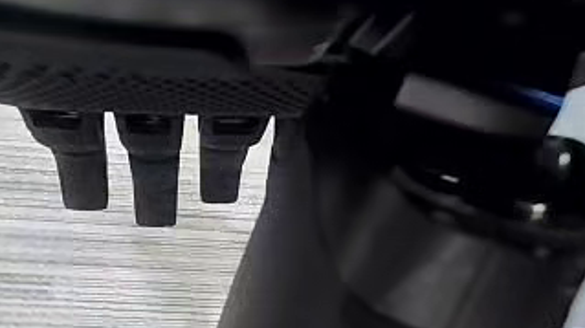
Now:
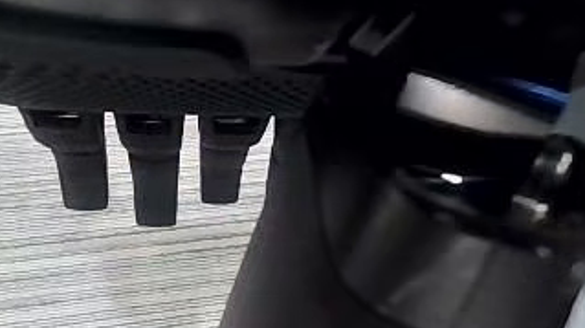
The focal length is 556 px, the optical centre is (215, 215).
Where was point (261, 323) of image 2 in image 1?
on the gripper
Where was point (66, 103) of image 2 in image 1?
on the gripper
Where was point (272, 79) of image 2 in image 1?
on the gripper
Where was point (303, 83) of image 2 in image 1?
on the gripper
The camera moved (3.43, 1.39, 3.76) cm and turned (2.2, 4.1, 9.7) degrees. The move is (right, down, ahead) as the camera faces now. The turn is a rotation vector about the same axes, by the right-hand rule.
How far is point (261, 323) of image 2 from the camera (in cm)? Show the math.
In image 1: it moves with the camera, so can't triangulate
Depth ~ 7.4 cm
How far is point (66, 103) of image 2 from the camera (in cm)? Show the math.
In image 1: it moves with the camera, so can't triangulate
Depth ~ 8.2 cm
